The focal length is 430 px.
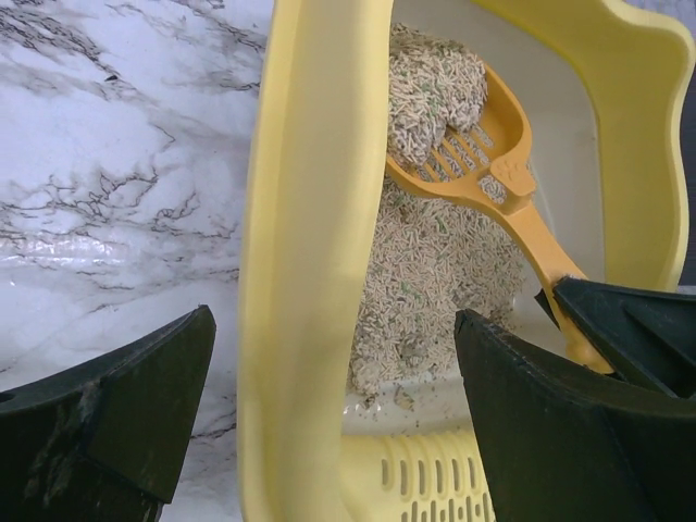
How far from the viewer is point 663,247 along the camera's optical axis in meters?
0.28

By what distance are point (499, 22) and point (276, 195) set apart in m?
0.24

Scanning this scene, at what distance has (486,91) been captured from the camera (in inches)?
10.99

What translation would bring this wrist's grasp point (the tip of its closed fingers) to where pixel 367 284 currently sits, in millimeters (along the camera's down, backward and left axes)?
(-6, -158, -18)

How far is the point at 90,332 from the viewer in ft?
0.78

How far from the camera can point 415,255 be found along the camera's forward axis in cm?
32.4

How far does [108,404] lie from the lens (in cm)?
8.5

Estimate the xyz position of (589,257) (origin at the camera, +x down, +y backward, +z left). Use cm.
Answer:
(-0.7, -34.9, -19.8)

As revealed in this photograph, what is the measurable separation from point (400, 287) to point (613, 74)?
21.4 centimetres

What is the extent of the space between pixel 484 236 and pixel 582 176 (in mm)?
94

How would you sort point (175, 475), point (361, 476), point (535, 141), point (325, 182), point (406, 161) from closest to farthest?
point (175, 475)
point (325, 182)
point (361, 476)
point (406, 161)
point (535, 141)

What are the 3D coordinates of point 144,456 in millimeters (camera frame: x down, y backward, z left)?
(45, -100, 49)

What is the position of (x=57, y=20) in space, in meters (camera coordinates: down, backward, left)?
(-0.141, -0.242, 0.169)

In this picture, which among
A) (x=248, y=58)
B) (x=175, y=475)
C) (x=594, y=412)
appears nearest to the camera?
(x=594, y=412)

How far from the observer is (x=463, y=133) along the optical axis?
27.2cm

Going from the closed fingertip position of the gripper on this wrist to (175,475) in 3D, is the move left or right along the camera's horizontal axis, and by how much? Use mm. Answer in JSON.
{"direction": "left", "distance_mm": 43}

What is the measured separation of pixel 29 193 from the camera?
229mm

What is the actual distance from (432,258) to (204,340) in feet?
0.73

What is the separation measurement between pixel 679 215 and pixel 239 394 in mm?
287

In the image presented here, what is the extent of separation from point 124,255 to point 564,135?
0.34 meters

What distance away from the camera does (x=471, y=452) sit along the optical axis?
252 mm

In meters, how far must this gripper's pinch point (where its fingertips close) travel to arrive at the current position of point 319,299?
0.03

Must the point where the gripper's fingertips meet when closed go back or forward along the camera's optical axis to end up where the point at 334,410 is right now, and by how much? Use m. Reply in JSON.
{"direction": "forward", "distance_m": 0.030}

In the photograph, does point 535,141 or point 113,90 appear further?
point 535,141

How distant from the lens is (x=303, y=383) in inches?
7.02

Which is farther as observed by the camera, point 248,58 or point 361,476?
point 248,58

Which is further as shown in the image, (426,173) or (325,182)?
(426,173)
